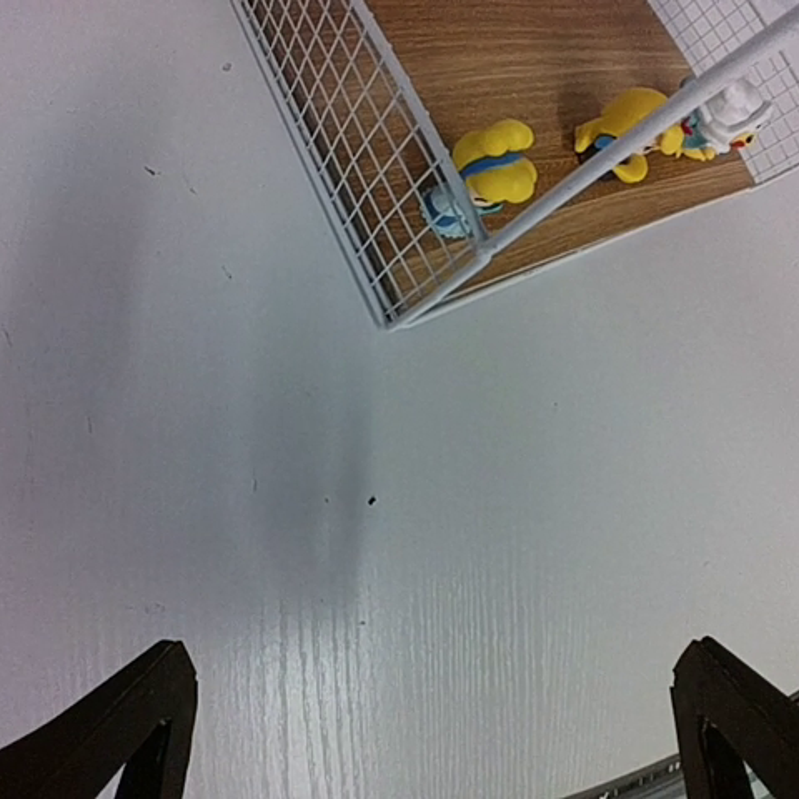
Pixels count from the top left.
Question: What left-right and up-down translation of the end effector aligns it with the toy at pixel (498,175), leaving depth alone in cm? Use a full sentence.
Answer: Depth aside, aligning with the toy at pixel (498,175) needs a move of 2.1 cm to the right and 7.5 cm up.

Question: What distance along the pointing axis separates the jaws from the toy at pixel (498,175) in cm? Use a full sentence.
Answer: In the pointing direction, the distance still to close between the jaws and the toy at pixel (498,175) is 13.7 cm.

